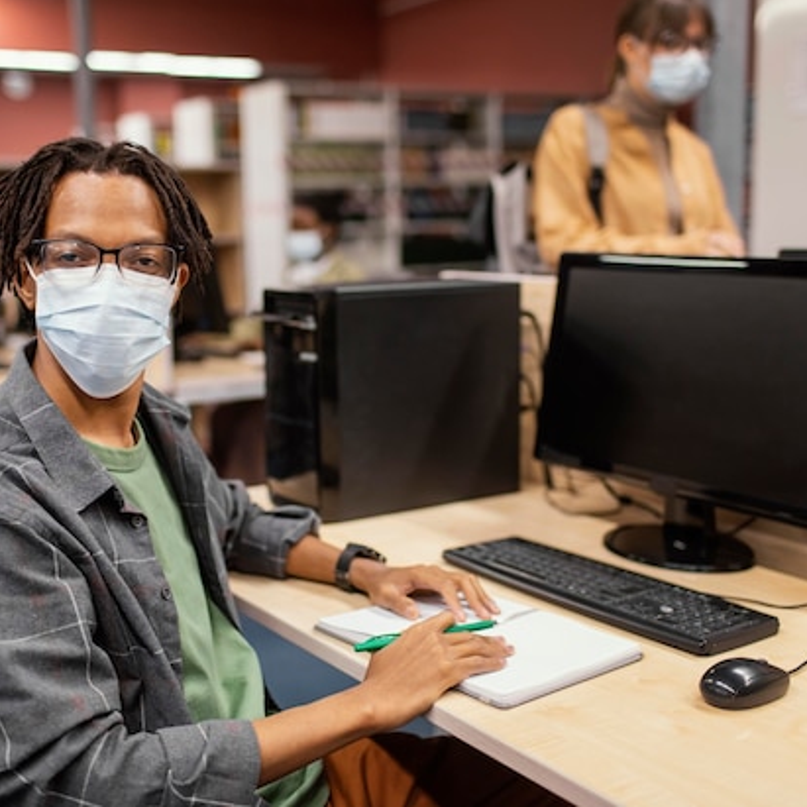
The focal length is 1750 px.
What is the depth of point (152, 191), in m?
1.92
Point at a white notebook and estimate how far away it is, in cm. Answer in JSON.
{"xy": [533, 650], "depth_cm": 190.0}
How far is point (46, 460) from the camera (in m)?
1.81
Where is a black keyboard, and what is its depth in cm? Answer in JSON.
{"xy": [619, 595], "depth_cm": 203.3}
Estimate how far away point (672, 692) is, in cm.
181.0
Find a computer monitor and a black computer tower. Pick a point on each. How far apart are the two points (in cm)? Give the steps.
Computer monitor: at (705, 393), depth ≈ 217.1 cm
Black computer tower: at (391, 395), depth ≈ 245.4 cm
Difference in the image plane ≈ 38.4 cm
Depth difference = 245.4 − 217.1 = 28.3 cm
Total distance = √(difference in the image plane² + depth difference²) = √(38.4² + 28.3²) = 47.7 cm
